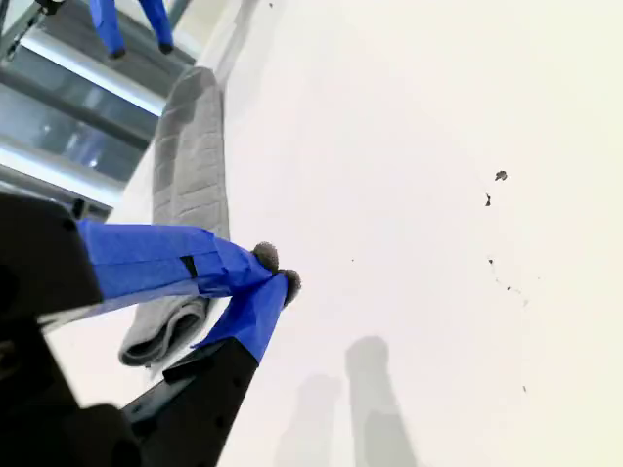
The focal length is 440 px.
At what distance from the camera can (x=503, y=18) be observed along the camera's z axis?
0.519ft

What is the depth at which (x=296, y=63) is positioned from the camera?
0.995ft

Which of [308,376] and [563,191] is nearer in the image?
[563,191]

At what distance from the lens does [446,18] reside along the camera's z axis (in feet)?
0.608

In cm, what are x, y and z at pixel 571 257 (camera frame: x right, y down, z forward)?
(6.4, 0.6, 10.8)

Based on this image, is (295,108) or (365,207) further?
(295,108)

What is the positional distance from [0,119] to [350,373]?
2131 millimetres

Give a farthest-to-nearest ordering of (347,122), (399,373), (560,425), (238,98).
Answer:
(238,98) > (347,122) > (399,373) > (560,425)

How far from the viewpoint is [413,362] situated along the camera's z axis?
0.438 feet

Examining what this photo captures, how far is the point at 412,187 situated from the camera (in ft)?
0.533

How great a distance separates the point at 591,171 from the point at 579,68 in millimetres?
34

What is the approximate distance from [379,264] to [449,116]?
6.0cm

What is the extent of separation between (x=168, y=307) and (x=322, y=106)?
0.158m

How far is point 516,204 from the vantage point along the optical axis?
0.412 feet

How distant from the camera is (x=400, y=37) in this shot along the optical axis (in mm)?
209

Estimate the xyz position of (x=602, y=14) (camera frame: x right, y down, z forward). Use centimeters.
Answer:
(8.4, -6.3, 12.6)

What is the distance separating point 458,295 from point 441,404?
0.031 metres

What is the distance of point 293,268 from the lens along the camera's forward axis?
0.680 ft

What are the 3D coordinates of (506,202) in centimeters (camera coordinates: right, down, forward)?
(5.6, -0.9, 12.8)

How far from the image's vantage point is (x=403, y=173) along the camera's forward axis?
0.170m

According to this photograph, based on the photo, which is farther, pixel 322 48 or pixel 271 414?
pixel 322 48

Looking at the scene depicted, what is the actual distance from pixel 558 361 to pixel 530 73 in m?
0.089

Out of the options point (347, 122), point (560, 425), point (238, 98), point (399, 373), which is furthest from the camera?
point (238, 98)
